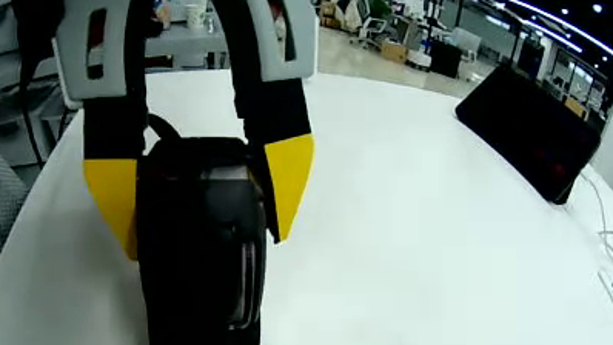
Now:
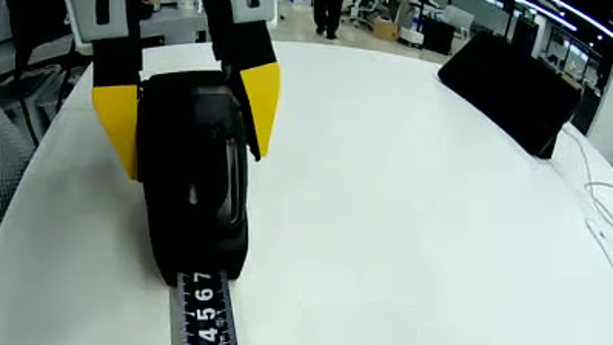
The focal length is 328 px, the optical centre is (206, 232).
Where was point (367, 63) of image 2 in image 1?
[382, 96]
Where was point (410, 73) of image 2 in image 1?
[426, 108]
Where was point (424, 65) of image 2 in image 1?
[440, 99]
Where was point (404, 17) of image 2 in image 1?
[412, 39]
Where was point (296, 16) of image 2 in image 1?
hidden
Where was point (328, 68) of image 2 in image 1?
[346, 102]
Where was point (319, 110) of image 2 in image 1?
[336, 152]
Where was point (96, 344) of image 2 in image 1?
out of view
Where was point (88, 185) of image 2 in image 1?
[87, 235]
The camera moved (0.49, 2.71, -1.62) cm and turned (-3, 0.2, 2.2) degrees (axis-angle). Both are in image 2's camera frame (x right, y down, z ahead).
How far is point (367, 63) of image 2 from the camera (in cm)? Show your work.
Match in image 1: (382, 96)
Lens distortion: too large to triangulate
Depth ≈ 40.5 cm
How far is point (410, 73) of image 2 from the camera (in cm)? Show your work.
Match in image 1: (426, 108)
Lens distortion: too large to triangulate
Depth ≈ 39.9 cm
